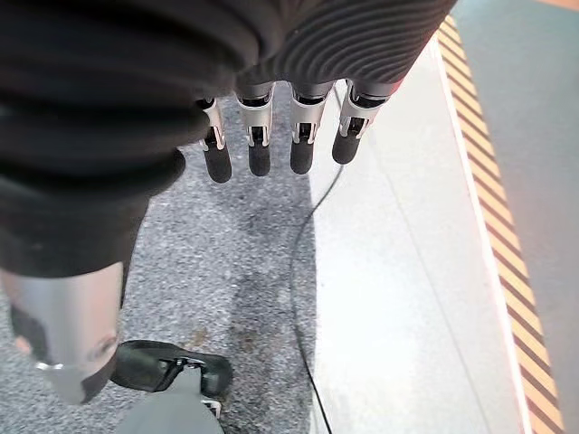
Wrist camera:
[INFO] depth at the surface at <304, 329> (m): 0.550
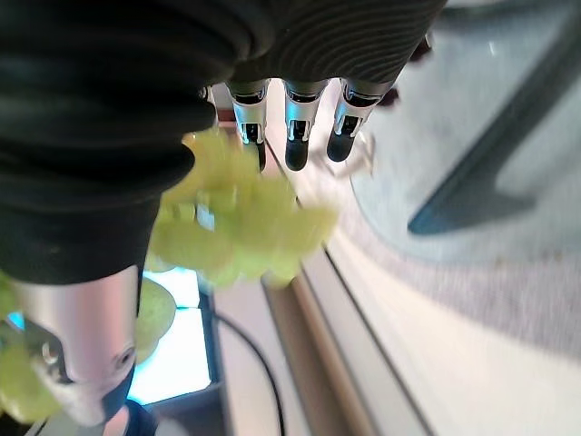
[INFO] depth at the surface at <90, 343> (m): 0.068
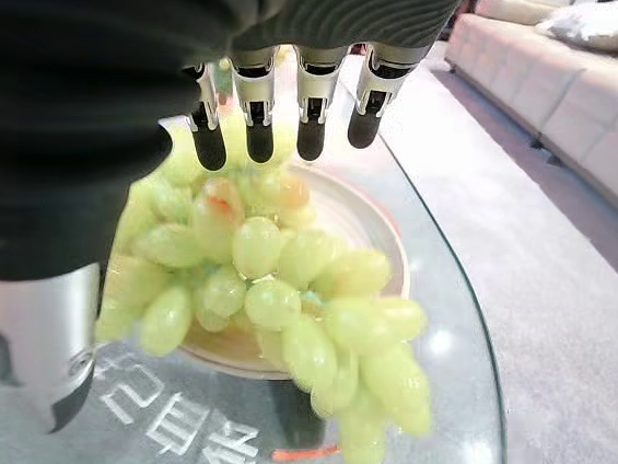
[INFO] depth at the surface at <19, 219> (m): 0.048
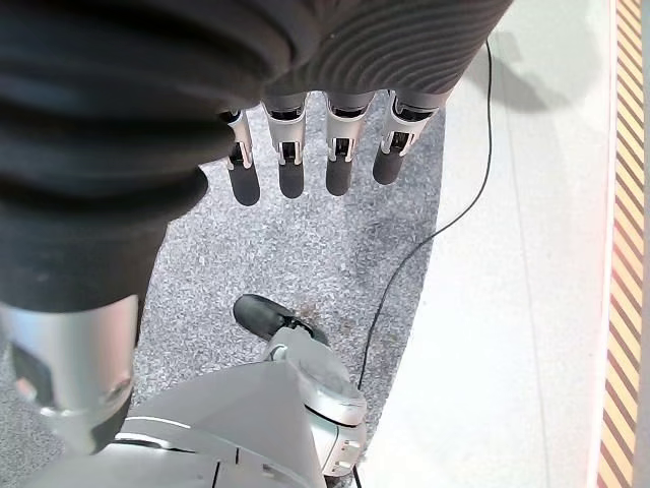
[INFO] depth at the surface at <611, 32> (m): 0.975
